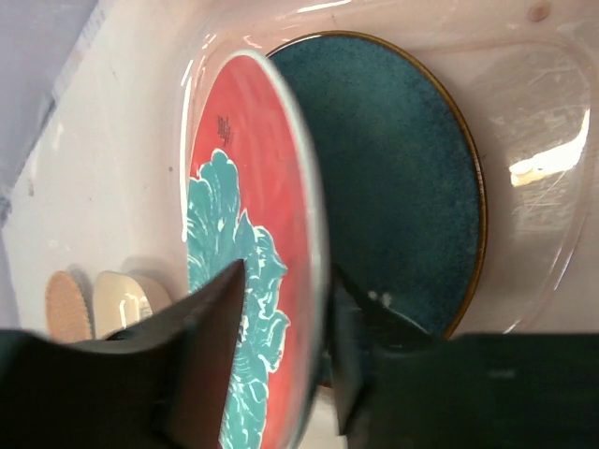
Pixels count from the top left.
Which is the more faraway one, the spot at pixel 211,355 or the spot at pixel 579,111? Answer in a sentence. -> The spot at pixel 579,111 sits farther back.
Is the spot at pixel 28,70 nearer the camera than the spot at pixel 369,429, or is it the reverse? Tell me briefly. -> The spot at pixel 369,429.
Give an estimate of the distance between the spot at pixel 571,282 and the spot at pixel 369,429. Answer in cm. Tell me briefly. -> Somewhere around 14.7 centimetres.
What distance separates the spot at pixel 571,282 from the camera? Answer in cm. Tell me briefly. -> Estimated at 16.4 centimetres.
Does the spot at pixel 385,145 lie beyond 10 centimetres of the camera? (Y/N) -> Y
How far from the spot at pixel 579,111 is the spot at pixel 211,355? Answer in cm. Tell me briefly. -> roughly 17.8 centimetres
